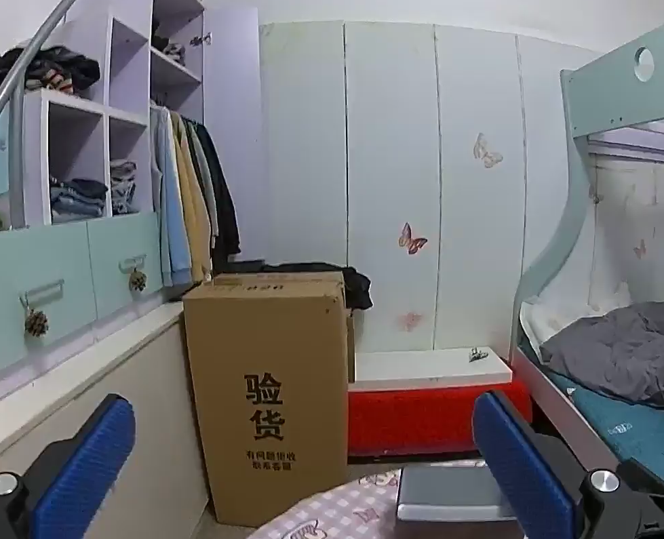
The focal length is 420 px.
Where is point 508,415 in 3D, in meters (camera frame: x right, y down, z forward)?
(0.045, 0.037, 0.096)

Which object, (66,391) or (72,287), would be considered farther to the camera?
(72,287)

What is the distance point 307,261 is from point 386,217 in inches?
15.16

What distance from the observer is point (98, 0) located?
1.06 m

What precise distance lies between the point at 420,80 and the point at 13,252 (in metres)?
1.61

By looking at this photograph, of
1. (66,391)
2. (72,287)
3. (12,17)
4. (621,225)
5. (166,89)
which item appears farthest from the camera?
(621,225)

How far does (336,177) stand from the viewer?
1725mm

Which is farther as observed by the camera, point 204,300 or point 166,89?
point 166,89

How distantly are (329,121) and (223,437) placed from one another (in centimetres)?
128.4

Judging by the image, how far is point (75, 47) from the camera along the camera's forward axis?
864 millimetres

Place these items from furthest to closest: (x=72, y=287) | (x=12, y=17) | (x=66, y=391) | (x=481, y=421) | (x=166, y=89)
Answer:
(x=166, y=89)
(x=12, y=17)
(x=72, y=287)
(x=66, y=391)
(x=481, y=421)

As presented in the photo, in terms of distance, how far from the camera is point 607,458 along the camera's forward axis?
3.015ft

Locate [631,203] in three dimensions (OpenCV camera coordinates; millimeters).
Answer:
(1480, -327, 1658)

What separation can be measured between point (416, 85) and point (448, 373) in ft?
3.91

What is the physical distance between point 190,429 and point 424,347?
1.09m

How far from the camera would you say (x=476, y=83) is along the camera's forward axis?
5.336ft

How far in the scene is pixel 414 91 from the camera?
5.411 feet

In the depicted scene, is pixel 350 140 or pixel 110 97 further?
pixel 350 140

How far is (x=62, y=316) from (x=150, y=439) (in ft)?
1.26

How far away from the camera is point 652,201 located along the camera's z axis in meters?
1.64

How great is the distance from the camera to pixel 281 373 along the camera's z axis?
1120 millimetres

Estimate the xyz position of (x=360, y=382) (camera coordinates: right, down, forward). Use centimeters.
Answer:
(11.1, 42.5, 155.0)

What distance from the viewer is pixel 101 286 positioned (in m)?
0.89
